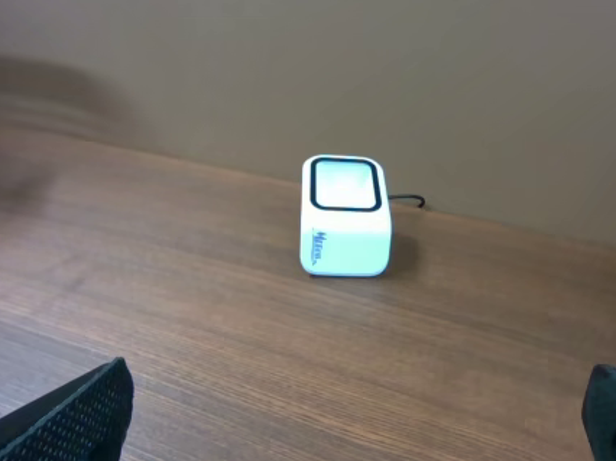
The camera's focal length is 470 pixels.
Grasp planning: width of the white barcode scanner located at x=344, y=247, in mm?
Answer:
Somewhere near 87 millimeters.
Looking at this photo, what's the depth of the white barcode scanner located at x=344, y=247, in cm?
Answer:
Its depth is about 45.9 centimeters.
